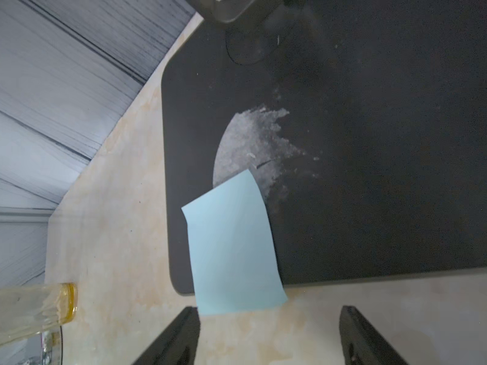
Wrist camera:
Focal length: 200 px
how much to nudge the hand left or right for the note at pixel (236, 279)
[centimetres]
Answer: left 2.6 centimetres
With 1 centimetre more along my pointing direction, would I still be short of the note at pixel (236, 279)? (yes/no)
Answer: yes
